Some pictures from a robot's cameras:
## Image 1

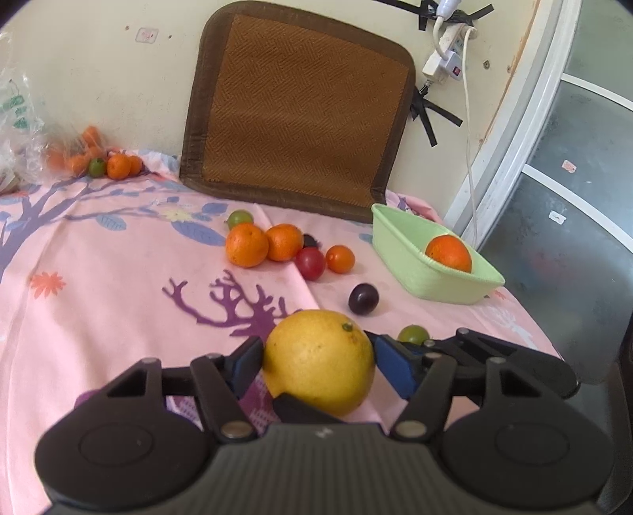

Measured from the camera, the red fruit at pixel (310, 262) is 10.5 inches away.
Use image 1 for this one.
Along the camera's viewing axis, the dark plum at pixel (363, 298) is 9.8 inches out.
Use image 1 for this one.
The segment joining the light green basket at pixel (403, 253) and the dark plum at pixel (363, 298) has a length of 4.0 inches.
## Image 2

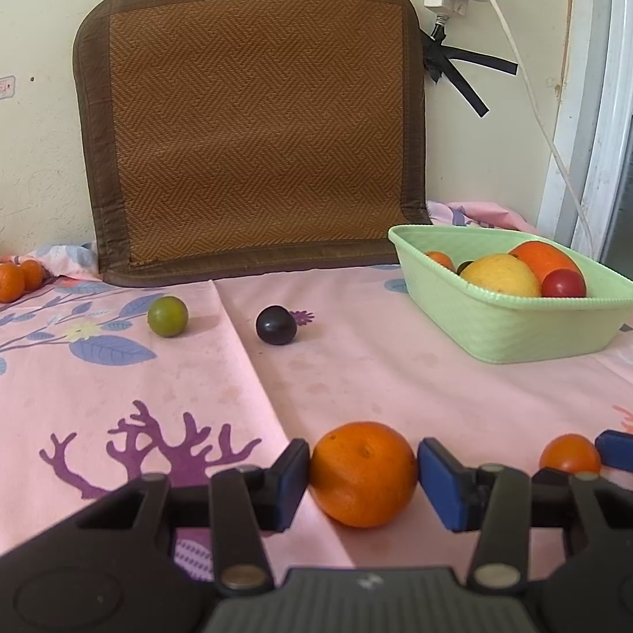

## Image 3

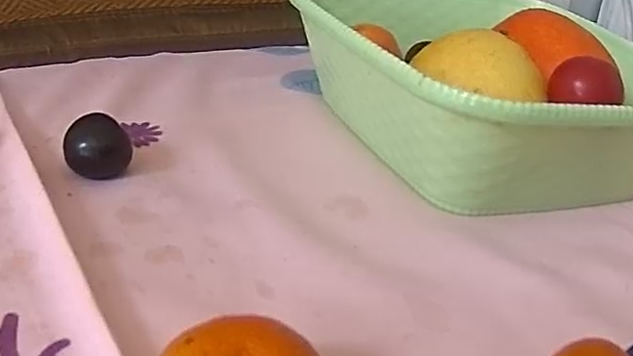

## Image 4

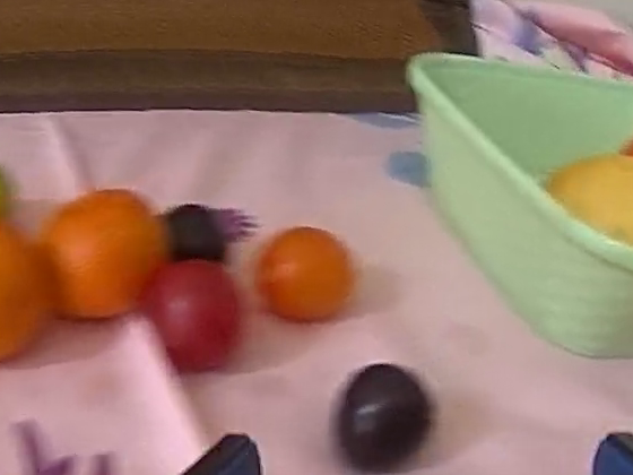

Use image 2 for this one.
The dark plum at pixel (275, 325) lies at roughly 10.0 inches from the camera.
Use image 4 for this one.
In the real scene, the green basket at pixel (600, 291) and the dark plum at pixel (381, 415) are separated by 3.6 inches, point to point.
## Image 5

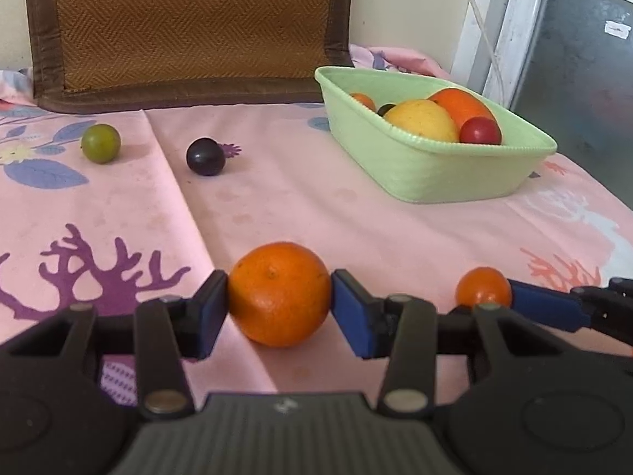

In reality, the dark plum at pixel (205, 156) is 1.0 inches wide.
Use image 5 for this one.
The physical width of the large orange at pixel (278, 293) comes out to 1.4 inches.
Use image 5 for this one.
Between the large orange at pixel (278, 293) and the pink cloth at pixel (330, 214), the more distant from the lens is the pink cloth.
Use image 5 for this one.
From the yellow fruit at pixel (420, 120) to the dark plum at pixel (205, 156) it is 5.5 inches.
